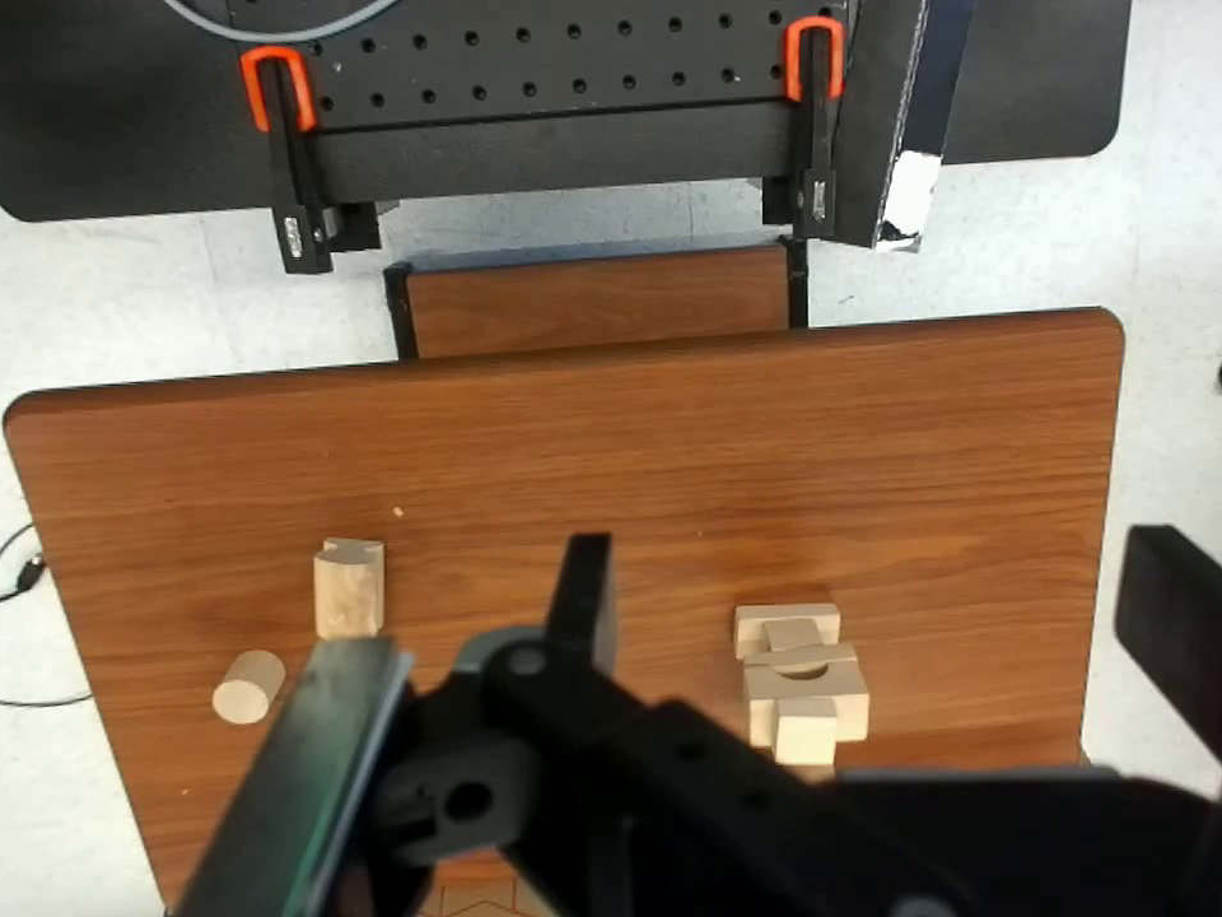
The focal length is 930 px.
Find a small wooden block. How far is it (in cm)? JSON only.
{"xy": [349, 564], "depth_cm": 49.5}
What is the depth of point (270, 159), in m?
0.530
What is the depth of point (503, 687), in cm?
10.8
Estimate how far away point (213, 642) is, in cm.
53.8
